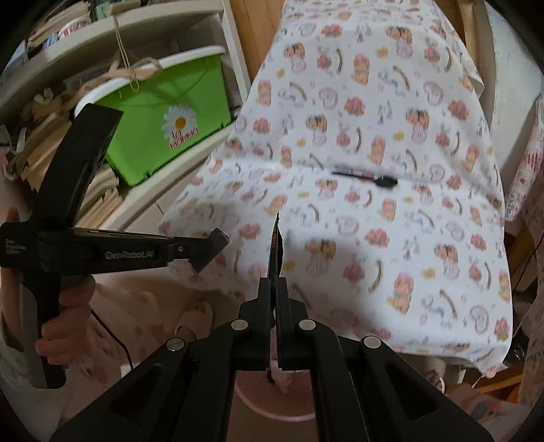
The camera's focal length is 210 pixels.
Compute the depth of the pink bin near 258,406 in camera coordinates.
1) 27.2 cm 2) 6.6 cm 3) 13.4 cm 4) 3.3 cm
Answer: 1)
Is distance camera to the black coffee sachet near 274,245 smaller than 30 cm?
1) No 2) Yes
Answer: 2)
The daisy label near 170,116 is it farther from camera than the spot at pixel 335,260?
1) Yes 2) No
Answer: 1)
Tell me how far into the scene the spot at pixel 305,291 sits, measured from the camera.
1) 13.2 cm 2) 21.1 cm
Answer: 2)
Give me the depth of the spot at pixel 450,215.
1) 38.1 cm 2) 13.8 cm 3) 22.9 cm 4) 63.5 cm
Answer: 3)
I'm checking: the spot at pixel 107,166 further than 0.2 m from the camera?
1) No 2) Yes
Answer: 2)
